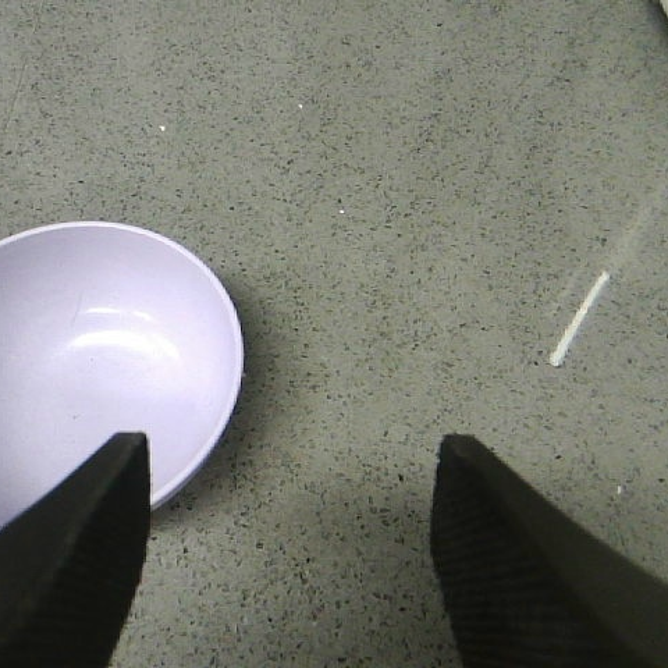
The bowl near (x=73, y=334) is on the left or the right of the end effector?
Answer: left
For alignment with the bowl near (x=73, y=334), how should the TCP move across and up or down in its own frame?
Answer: 4.0 inches to the left, then 2.1 inches down
